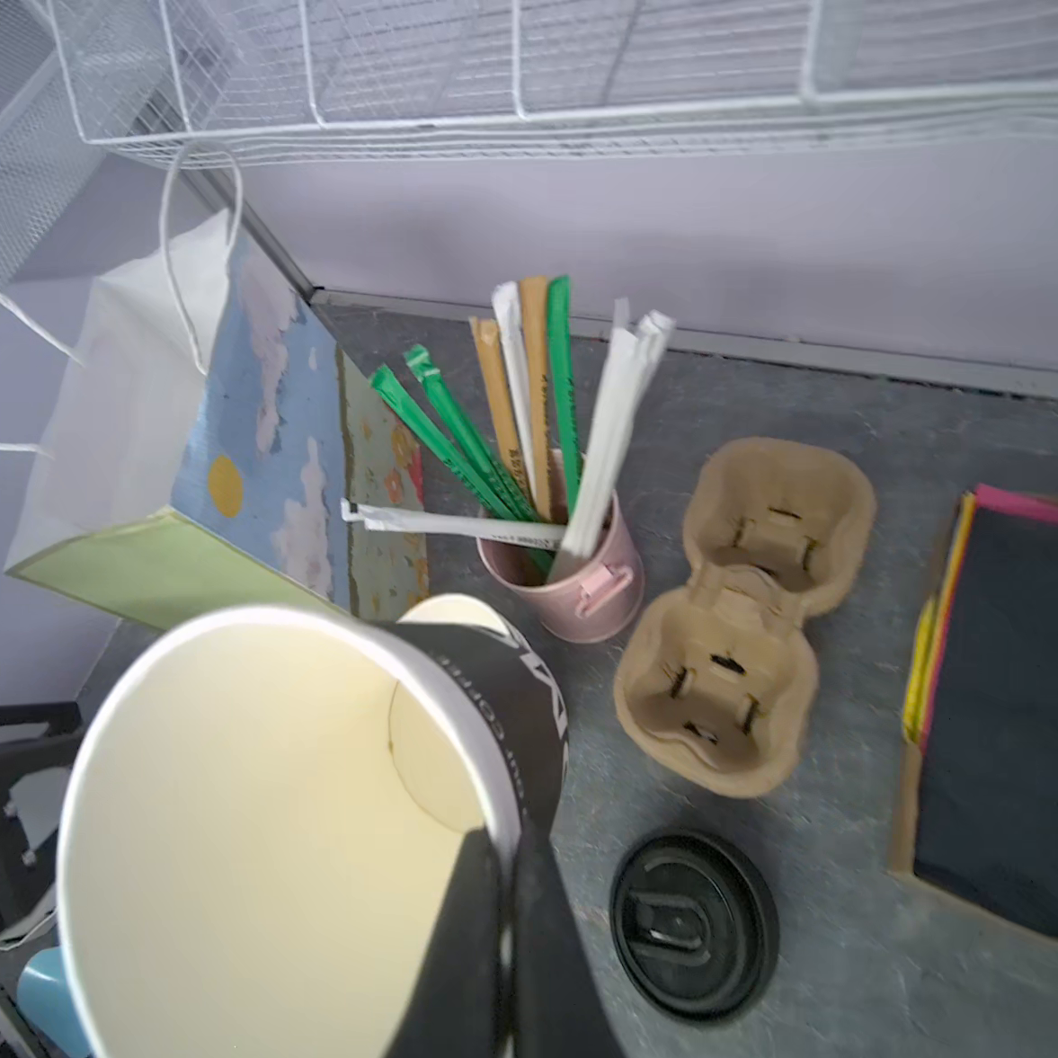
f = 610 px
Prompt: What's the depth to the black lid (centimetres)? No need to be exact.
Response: 33 centimeters

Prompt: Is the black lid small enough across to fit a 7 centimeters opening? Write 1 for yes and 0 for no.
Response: 0

